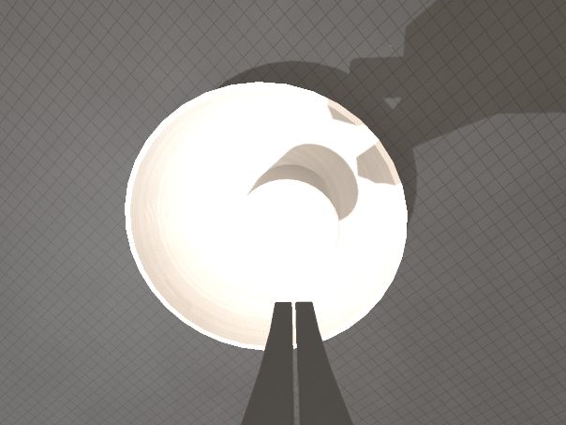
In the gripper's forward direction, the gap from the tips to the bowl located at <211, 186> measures eleven centimetres.
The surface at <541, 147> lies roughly nineteen centimetres from the fingertips.
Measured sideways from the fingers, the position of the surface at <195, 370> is eight centimetres left.
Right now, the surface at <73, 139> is twenty centimetres from the gripper tips.
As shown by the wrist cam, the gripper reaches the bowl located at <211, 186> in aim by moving up.
